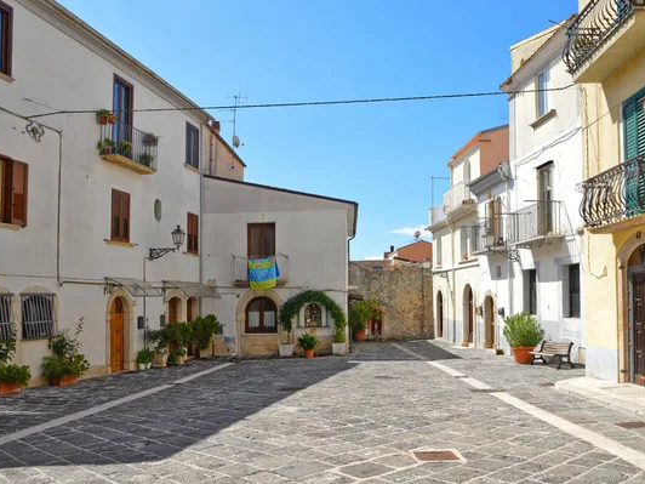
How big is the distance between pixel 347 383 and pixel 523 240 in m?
7.11

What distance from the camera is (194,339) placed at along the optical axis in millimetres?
21600

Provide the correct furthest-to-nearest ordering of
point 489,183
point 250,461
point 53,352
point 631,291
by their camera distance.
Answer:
1. point 489,183
2. point 53,352
3. point 631,291
4. point 250,461

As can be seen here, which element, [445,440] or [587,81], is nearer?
[445,440]

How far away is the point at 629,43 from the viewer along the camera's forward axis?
10.8 m

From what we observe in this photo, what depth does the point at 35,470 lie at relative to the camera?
6.73 meters

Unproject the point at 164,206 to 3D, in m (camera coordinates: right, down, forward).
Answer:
(-4.67, -1.04, 19.97)

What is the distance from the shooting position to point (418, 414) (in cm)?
987

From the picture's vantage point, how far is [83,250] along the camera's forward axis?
15.7m

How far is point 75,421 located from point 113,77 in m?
10.3

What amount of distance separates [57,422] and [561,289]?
12.4 m

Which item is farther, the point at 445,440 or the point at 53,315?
the point at 53,315

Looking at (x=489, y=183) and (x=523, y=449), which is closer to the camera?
(x=523, y=449)

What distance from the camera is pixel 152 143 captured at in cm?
1847

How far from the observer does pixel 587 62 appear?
11.9m

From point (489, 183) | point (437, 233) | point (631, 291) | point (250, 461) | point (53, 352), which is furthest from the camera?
point (437, 233)

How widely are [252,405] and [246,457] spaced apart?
3.96m

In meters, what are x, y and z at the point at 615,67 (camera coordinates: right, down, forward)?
(5.16, -3.08, 11.82)

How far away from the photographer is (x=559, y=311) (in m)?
17.1

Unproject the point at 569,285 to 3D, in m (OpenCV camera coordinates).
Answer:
(6.27, 1.11, 17.05)

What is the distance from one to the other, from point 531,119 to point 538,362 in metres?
6.74

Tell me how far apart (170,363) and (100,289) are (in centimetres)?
385

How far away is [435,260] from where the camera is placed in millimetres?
32059
